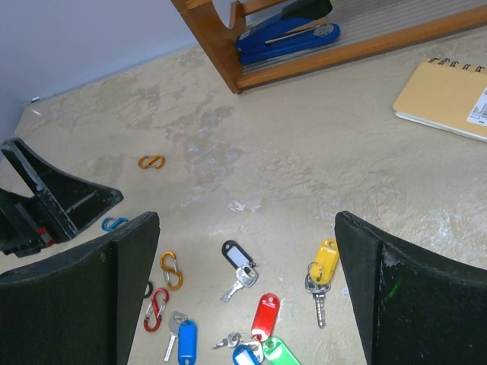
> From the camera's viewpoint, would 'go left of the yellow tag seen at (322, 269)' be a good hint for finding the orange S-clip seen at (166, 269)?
yes
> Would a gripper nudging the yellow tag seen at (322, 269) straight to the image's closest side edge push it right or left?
right
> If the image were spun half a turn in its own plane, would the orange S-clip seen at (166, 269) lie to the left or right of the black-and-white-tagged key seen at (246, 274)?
right
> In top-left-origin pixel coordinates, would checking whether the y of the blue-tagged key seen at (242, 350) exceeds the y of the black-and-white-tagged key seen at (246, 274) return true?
yes
